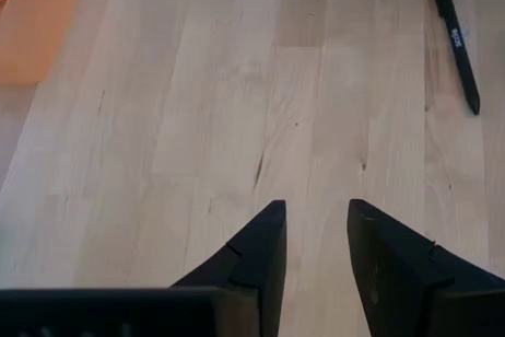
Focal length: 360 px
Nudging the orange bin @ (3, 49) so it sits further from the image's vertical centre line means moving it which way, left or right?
left
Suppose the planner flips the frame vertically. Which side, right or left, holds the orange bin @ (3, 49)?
left
